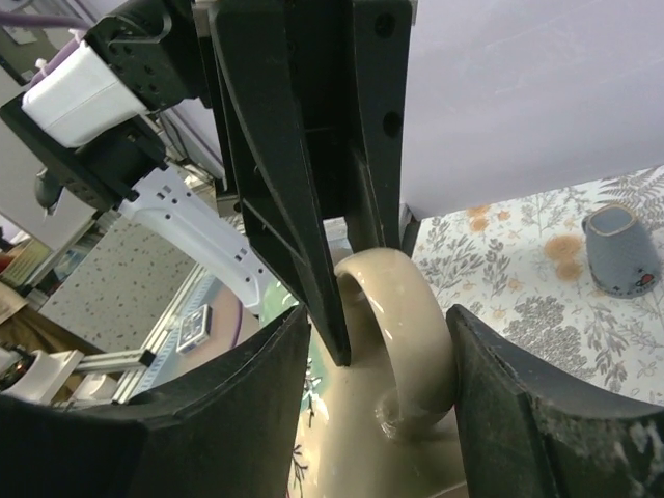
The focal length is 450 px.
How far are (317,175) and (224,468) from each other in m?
0.145

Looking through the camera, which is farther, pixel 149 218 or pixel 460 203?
pixel 460 203

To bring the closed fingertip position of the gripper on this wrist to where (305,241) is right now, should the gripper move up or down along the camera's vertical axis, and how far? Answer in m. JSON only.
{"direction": "up", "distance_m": 0.023}

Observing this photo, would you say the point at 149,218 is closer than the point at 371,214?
No

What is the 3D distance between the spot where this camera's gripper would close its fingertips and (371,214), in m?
0.036

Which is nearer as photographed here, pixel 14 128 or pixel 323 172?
pixel 323 172

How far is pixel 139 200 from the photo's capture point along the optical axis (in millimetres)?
488

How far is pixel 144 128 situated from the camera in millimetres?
492

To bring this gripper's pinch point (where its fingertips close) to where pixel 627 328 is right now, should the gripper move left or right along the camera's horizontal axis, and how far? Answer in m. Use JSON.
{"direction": "right", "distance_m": 0.287}

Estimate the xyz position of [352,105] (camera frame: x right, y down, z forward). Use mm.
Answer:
(8, -53, 165)

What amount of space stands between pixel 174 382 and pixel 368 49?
12.2 centimetres

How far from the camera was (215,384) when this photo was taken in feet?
0.267

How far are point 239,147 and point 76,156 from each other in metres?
0.366

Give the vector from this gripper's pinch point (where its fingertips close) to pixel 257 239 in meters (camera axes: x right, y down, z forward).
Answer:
(-0.047, -0.024, 0.052)

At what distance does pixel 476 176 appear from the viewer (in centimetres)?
71.9

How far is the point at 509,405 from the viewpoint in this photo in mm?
66

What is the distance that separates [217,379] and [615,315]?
1.587ft

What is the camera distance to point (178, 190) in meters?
0.511

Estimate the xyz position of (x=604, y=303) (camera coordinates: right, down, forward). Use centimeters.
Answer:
(29.8, 6.0, 46.0)

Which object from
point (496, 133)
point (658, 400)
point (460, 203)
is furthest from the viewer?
point (460, 203)

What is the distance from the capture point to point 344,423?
144 millimetres

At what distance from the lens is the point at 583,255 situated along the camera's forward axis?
1.696 feet

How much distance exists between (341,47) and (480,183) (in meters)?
0.613

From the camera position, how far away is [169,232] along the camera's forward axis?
51.1 cm

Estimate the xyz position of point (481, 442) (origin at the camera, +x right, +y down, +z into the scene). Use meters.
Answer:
(0.031, 0.039, 0.088)

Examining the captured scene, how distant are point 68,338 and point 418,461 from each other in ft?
7.697

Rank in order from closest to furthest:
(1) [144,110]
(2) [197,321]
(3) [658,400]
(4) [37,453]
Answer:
(4) [37,453] < (1) [144,110] < (3) [658,400] < (2) [197,321]
